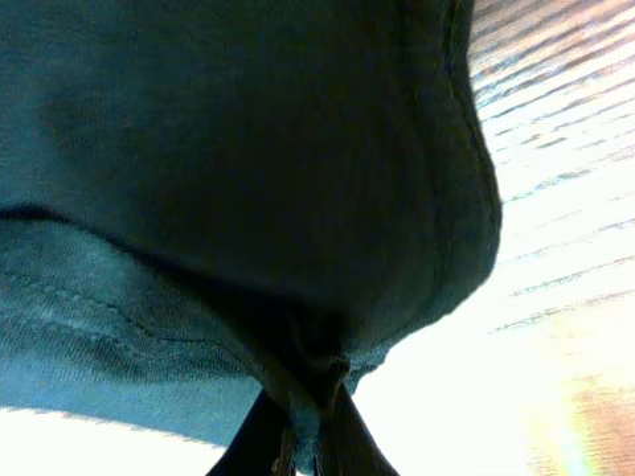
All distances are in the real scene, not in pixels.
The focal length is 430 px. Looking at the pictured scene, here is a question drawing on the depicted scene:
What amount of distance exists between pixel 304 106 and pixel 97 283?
69 millimetres

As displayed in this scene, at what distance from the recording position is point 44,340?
4.65 inches

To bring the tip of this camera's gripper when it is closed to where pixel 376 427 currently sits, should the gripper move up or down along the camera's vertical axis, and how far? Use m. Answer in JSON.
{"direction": "down", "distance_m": 0.032}

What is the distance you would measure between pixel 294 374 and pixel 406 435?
8.4 centimetres

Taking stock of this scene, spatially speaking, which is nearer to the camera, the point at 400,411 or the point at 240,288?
the point at 240,288

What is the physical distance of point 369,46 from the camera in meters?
0.07

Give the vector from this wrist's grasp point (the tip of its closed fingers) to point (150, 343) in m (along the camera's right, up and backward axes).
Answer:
(-0.043, 0.005, -0.022)

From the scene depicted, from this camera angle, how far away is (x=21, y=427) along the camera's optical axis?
166 millimetres

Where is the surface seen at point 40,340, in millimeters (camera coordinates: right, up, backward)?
(-79, -29, -118)

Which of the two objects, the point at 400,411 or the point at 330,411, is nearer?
the point at 330,411

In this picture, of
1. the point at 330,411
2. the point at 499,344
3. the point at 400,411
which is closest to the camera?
the point at 330,411

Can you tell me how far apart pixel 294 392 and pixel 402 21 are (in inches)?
2.62

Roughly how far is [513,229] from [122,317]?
0.10 m

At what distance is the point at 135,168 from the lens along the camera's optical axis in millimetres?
82

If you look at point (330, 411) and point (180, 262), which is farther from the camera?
point (180, 262)

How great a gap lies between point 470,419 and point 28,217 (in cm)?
14.2

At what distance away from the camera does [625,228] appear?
0.298 feet

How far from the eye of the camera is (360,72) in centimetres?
7.0

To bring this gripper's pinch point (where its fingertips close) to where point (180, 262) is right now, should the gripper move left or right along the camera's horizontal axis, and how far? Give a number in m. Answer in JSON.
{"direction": "left", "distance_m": 0.027}

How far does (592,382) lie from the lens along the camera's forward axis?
0.13m

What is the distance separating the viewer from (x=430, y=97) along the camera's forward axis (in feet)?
0.24

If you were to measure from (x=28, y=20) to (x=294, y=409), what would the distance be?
79mm

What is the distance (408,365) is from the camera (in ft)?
0.41

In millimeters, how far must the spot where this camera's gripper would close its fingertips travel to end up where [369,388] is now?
46

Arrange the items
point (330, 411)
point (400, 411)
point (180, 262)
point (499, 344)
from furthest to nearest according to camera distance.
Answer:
point (400, 411) → point (499, 344) → point (180, 262) → point (330, 411)

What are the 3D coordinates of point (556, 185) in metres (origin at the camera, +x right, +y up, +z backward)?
(0.047, 0.010, -0.085)

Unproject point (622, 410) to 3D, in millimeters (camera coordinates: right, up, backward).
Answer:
(94, -53, -134)
